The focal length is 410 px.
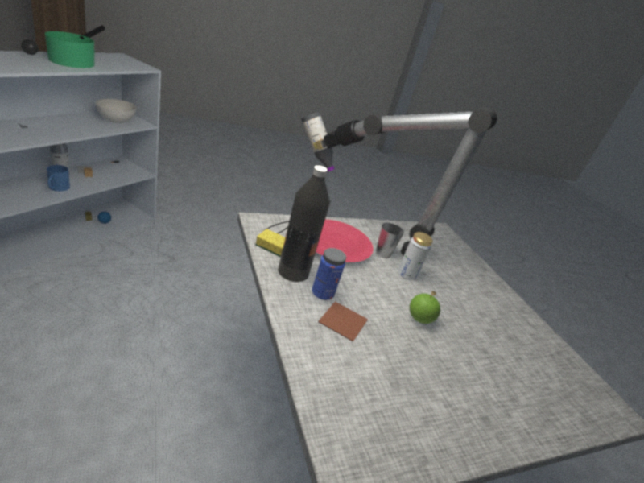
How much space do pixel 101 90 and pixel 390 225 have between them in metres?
1.637

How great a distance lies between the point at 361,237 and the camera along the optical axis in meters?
1.338

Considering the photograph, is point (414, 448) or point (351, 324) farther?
point (351, 324)

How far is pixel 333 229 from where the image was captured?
135.5 cm

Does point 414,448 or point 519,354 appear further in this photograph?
point 519,354

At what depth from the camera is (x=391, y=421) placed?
795 millimetres

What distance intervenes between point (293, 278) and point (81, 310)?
1.114 meters

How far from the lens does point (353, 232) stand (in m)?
1.357

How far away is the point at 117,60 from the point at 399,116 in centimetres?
143.1

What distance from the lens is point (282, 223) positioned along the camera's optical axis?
1.320 m

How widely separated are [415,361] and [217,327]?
1082 millimetres

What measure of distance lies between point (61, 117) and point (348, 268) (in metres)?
1.569

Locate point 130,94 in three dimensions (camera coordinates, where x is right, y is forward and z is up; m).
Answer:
(-0.972, 2.069, 0.747)

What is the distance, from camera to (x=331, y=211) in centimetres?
297.8

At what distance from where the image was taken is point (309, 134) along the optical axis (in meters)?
1.386

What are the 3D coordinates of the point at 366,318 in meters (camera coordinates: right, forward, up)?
(0.113, 1.027, -0.194)

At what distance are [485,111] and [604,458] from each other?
1.605 metres

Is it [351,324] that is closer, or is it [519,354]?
[351,324]

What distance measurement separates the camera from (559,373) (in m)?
1.037

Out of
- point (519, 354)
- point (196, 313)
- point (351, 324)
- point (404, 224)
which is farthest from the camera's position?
point (196, 313)

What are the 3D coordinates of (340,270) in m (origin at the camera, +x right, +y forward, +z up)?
(0.045, 1.001, -0.072)

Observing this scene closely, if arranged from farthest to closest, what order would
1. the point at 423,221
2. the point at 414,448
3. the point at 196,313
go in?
1. the point at 196,313
2. the point at 423,221
3. the point at 414,448

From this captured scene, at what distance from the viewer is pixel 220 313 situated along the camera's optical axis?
1858mm
